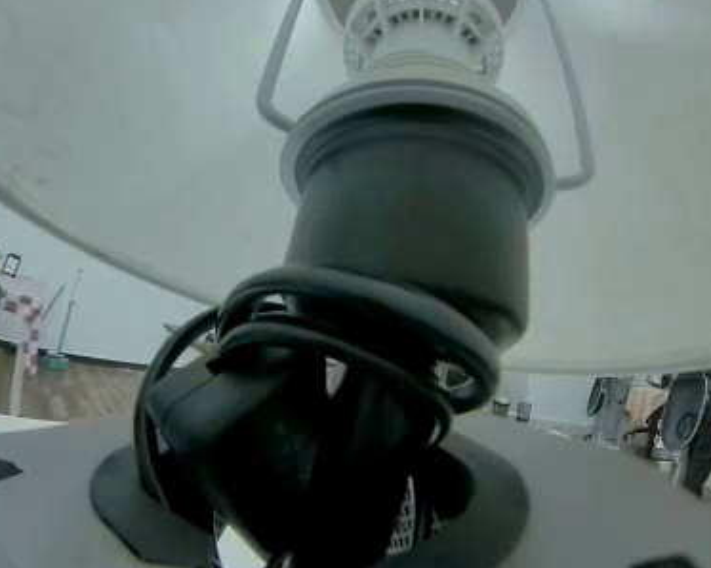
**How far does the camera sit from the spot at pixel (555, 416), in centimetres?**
399.8

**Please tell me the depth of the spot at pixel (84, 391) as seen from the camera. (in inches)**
65.5

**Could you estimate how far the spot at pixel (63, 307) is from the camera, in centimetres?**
191.0

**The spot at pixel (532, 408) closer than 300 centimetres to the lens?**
No

